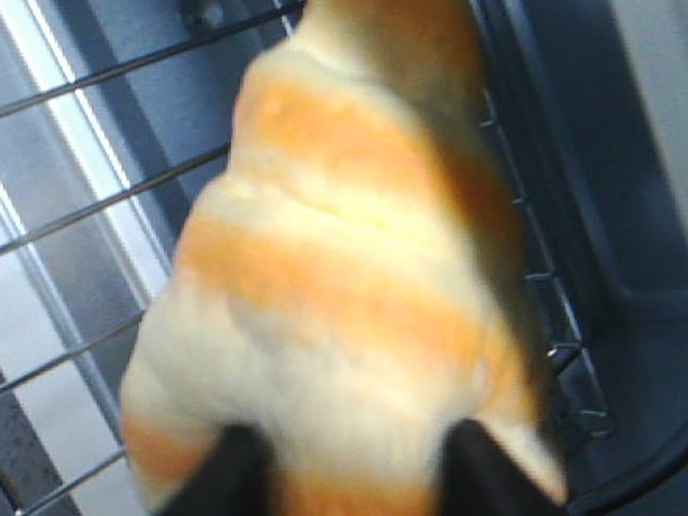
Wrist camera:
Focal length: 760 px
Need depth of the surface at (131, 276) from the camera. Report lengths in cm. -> 22.3 cm.
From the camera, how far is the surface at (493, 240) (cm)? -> 12.0 cm.
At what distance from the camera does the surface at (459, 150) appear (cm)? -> 11.8 cm.
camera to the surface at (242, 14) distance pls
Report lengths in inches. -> 10.2 in.
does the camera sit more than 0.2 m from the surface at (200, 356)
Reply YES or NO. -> NO.
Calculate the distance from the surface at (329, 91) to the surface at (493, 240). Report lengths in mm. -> 34 mm.
